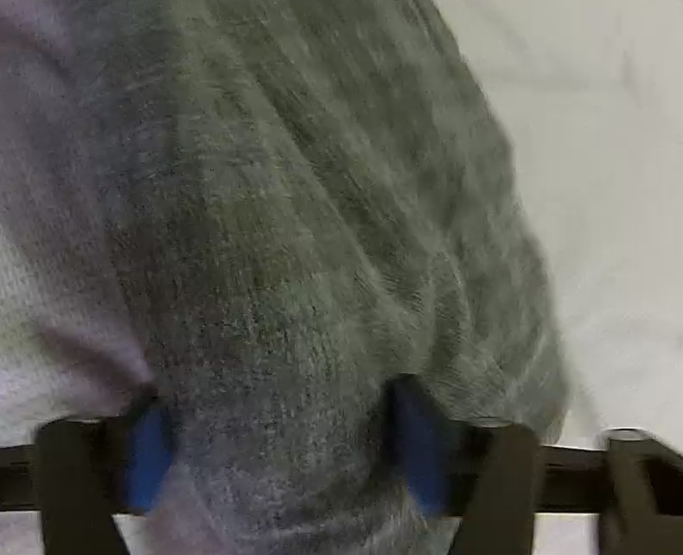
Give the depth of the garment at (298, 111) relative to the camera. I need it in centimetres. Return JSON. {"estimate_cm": 14.4}
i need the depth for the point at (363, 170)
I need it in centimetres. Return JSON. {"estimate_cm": 15.4}
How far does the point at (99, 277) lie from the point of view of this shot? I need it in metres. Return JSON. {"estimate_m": 0.129}
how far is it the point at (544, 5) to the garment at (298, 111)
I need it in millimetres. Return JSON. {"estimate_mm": 342}
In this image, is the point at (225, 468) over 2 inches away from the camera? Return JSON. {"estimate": true}
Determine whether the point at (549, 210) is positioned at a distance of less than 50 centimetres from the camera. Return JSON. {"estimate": true}
